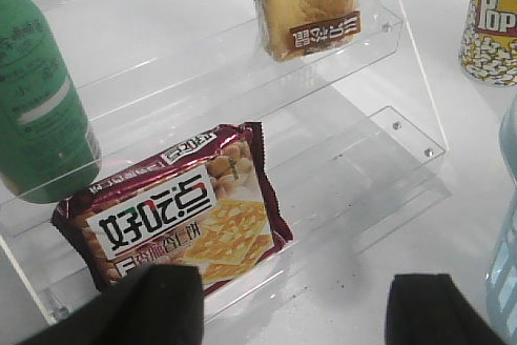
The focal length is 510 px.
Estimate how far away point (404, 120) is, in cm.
54.8
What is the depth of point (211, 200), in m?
0.35
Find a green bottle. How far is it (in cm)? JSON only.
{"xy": [26, 121], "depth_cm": 29.3}
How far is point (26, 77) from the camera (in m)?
0.28
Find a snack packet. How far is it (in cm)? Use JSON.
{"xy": [198, 203], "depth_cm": 34.9}
